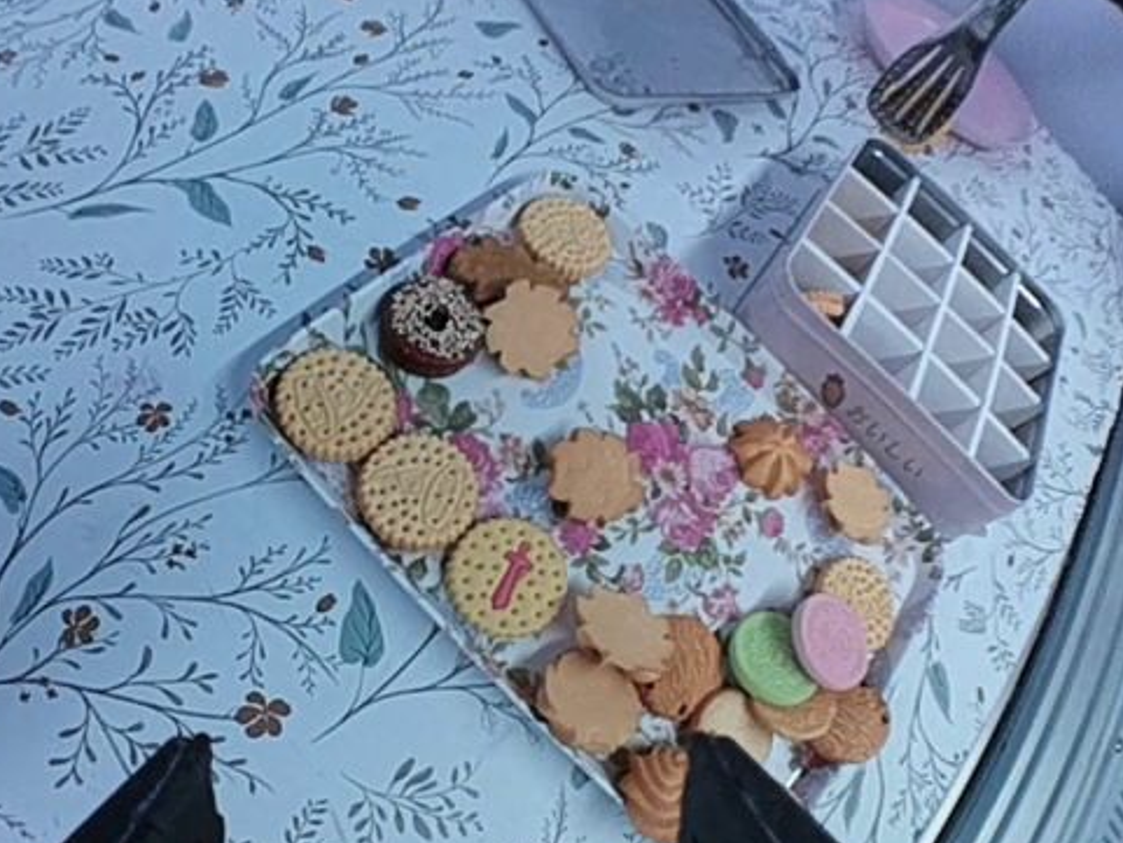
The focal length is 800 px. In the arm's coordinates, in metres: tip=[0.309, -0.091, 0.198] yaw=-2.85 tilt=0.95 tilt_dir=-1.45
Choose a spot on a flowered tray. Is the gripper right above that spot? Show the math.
Flowered tray: pixel (666, 374)
Going straight down, the gripper lands at: (332, 769)
Offset right in the image ≈ 0.149 m
Offset up in the image ≈ 0.177 m
Image right, in the arm's axes = (cos(yaw), sin(yaw)) = (cos(-2.85), sin(-2.85)) = (-0.958, -0.287)
Image up, in the arm's axes = (-sin(yaw), cos(yaw)) = (0.287, -0.958)
Move = offset right × image right + offset up × image up = 0.149 × (-0.958, -0.287) + 0.177 × (0.287, -0.958) = (-0.092, -0.212) m
Goal = tip + move = (0.309, -0.091) + (-0.092, -0.212) = (0.217, -0.303) m
Length of the move = √((-0.092)² + (-0.212)²) = 0.231 m
Lined up (within 0.02 m)? 0.231 ≥ 0.02, so no
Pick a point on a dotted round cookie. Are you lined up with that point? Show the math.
Dotted round cookie: pixel (332, 398)
Going straight down, the gripper lands at: (332, 769)
Offset right in the image ≈ -0.007 m
Offset up in the image ≈ 0.143 m
Image right, in the arm's axes = (cos(yaw), sin(yaw)) = (cos(-2.85), sin(-2.85)) = (-0.958, -0.287)
Image up, in the arm's axes = (-sin(yaw), cos(yaw)) = (0.287, -0.958)
Move = offset right × image right + offset up × image up = -0.007 × (-0.958, -0.287) + 0.143 × (0.287, -0.958) = (0.048, -0.135) m
Goal = tip + move = (0.309, -0.091) + (0.048, -0.135) = (0.357, -0.226) m
Length of the move = √(0.048² + (-0.135)²) = 0.143 m
Lined up (within 0.02 m)? 0.143 ≥ 0.02, so no
